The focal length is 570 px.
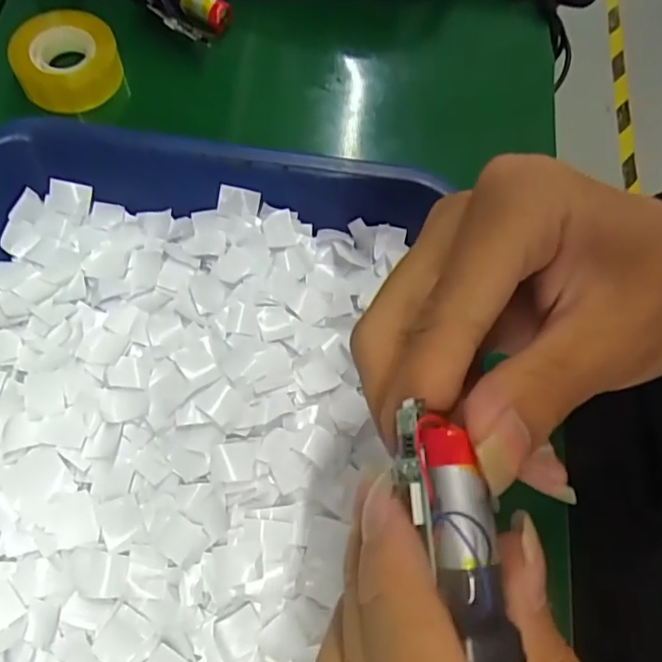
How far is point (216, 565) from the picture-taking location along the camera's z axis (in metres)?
0.22

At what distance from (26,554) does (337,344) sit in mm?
152

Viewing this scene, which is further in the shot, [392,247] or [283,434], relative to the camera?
[392,247]

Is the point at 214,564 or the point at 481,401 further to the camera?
the point at 214,564

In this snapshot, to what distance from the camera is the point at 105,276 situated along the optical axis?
26.3 cm

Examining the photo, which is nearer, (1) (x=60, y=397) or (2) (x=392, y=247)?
(1) (x=60, y=397)

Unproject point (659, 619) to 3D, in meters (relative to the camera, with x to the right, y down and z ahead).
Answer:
(0.155, 0.137, 0.272)

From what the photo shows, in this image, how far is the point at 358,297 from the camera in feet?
0.89

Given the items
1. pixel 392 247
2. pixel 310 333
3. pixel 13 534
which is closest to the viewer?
pixel 13 534

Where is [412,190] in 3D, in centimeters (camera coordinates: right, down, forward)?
(4.0, -7.0, 28.5)

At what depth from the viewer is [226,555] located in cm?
21.7

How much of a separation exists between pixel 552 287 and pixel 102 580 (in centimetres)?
18.8

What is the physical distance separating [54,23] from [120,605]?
1.004 feet

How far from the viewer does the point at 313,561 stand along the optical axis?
8.75 inches

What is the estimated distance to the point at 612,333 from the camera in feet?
0.46

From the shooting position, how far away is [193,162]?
277 mm

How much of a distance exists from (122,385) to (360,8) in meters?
0.31

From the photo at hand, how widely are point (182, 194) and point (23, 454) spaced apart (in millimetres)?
144

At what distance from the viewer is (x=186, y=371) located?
234 millimetres

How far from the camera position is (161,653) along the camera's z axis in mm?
209

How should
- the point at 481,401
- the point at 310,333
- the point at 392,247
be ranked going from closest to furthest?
the point at 481,401 < the point at 310,333 < the point at 392,247

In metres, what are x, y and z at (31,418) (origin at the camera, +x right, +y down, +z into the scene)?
(-0.120, 0.035, 0.221)

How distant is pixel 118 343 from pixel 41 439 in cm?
4.9
